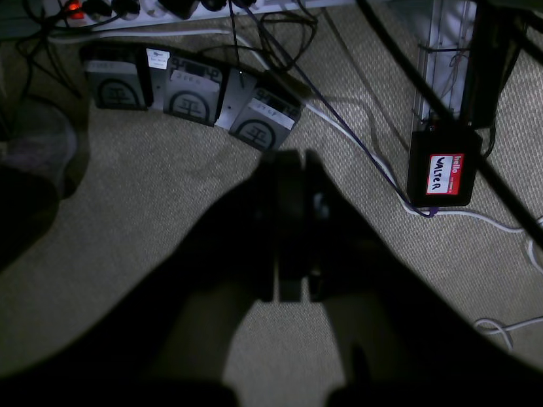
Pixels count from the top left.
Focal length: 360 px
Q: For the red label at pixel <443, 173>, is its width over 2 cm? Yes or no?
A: Yes
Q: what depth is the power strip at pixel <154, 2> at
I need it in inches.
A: 17.0
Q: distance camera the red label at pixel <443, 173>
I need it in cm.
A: 53.9
